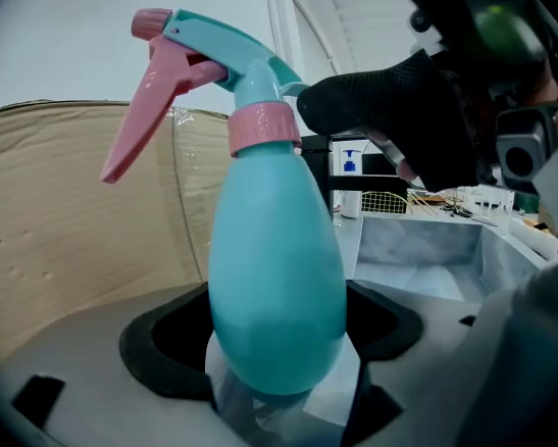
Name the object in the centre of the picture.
It is a teal spray bottle with a pink trigger and collar.

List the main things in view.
Spray bottle, cardboard, black-gloved hand, gripper, pump bottle, grey bin

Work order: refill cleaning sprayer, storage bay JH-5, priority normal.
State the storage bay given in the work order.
The storage bay is JH-5.

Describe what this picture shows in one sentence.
A teal and pink spray bottle stands upright between the dark jaws of a gripper, with cardboard on the left and a black-gloved hand on the right.

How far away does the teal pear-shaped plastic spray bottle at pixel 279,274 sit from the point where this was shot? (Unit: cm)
About 6.1 centimeters

